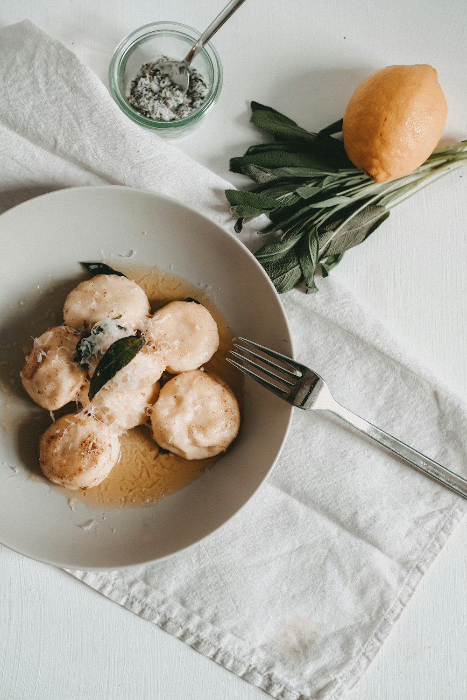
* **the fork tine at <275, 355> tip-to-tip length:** 43 mm
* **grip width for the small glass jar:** 68 mm
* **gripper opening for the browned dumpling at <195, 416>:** 54 mm
